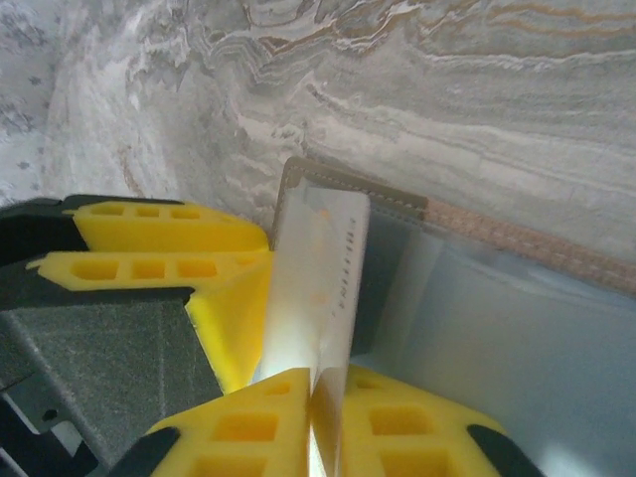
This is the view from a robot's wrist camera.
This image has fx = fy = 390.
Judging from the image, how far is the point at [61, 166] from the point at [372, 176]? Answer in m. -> 0.427 meters
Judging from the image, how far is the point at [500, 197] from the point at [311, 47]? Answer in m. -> 0.087 meters
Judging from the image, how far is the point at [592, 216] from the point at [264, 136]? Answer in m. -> 0.112 meters
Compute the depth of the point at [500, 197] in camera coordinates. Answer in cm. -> 8.5 centimeters
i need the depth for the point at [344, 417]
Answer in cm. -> 6.8 centimeters
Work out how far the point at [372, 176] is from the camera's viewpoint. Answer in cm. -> 11.2 centimeters
